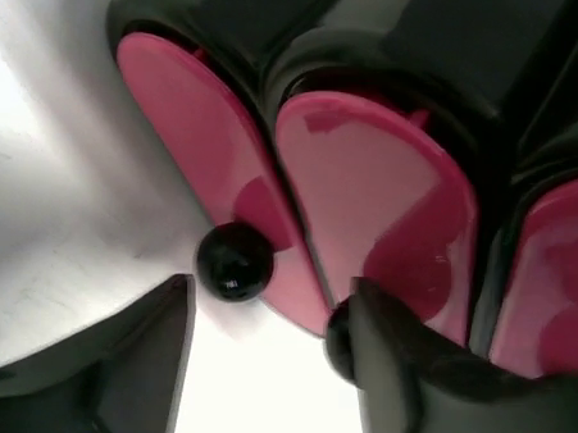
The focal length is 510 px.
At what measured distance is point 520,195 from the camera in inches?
3.59

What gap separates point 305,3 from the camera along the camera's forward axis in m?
0.118

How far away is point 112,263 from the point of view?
0.187 metres

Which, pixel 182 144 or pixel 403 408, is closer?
pixel 403 408

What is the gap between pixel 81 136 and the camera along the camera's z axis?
15.8cm

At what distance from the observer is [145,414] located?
95mm

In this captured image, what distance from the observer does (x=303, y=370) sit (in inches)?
15.36

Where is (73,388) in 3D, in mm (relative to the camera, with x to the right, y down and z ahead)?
(-31, 25, 70)

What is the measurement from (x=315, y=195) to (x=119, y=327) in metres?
0.058

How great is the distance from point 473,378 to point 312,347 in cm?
32.6

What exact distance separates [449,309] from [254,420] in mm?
252

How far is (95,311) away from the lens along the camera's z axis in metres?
0.189

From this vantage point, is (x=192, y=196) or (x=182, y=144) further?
(x=192, y=196)

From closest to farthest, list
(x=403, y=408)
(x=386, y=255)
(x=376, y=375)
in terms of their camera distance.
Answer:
1. (x=403, y=408)
2. (x=376, y=375)
3. (x=386, y=255)

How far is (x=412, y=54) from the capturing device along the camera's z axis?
0.090 m

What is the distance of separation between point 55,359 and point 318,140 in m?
0.068

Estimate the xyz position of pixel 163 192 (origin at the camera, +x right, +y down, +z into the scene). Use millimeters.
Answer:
(-49, -9, 197)

